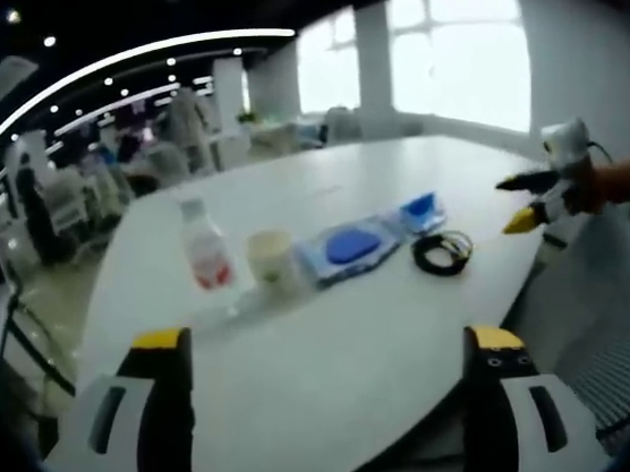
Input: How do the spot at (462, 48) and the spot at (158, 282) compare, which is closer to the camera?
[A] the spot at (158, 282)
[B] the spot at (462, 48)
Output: [A] the spot at (158, 282)
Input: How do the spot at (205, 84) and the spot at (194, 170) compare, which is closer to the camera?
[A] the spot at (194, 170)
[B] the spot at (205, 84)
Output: [A] the spot at (194, 170)
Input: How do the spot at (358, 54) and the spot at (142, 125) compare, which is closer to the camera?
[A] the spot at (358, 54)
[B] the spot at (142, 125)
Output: [B] the spot at (142, 125)
